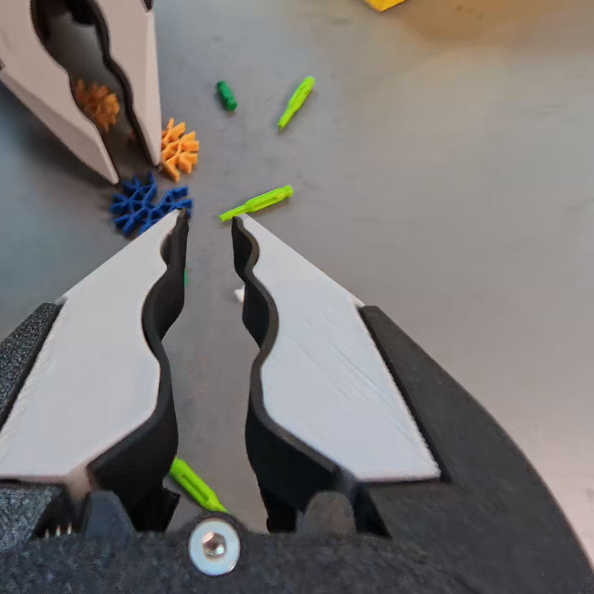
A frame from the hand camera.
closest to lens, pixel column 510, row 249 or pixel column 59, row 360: Pixel column 59, row 360
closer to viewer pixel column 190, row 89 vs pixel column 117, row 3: Pixel column 117, row 3
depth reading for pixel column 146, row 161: 0.21 meters
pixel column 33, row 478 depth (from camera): 0.06 meters
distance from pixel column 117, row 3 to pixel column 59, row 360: 0.16 meters
